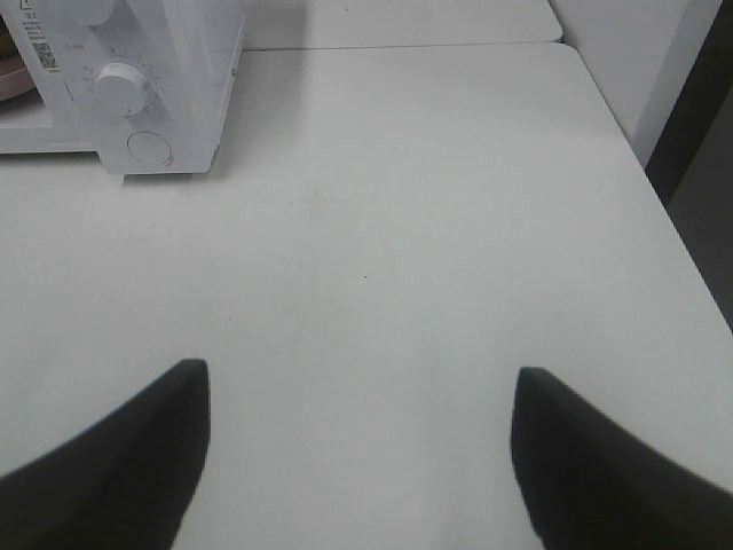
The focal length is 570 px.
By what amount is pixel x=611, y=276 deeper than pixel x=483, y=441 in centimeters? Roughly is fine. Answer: 9 centimeters
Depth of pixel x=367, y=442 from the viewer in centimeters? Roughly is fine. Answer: 36 centimeters
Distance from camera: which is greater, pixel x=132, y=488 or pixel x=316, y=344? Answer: pixel x=316, y=344
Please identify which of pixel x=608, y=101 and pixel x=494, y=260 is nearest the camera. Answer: pixel x=494, y=260
